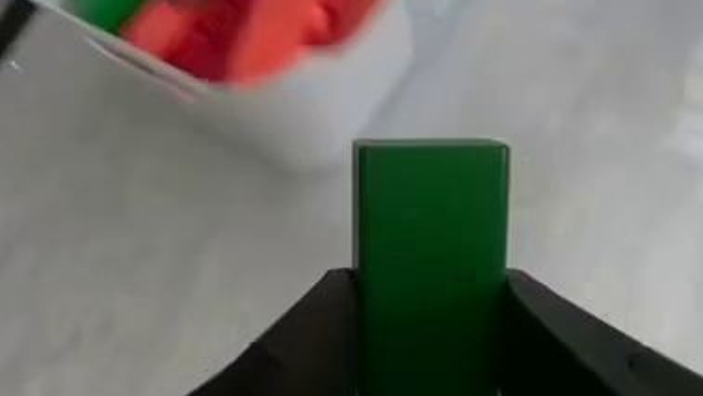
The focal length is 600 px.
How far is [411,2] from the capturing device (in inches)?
8.91

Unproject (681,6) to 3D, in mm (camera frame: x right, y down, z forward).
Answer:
(139, -80, 251)

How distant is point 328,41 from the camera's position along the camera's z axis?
0.699ft

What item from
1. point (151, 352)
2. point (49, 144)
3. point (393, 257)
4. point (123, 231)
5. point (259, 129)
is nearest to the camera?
point (393, 257)

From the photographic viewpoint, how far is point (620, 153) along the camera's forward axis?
0.233 metres

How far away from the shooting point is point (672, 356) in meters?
0.202

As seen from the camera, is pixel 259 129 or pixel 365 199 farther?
pixel 259 129

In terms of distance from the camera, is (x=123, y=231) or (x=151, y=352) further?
(x=123, y=231)

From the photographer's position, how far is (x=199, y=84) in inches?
7.30

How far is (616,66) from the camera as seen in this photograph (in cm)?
24.7

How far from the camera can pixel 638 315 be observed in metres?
0.209

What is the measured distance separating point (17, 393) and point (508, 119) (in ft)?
0.758

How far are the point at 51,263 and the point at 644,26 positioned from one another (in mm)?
276

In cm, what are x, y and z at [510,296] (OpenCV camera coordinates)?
(2.5, 1.5, 9.3)

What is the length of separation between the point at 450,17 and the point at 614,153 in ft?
0.311

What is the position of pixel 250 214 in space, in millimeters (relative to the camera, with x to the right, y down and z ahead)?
(-43, 7, 257)

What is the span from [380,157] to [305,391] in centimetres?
4.2

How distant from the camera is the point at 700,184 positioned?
222 millimetres

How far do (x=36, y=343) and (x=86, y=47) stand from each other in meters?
0.152

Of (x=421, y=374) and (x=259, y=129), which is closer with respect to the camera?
(x=421, y=374)

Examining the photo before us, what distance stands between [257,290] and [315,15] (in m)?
0.109

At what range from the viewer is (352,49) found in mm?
202

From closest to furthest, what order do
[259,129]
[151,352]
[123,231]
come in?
[259,129], [151,352], [123,231]
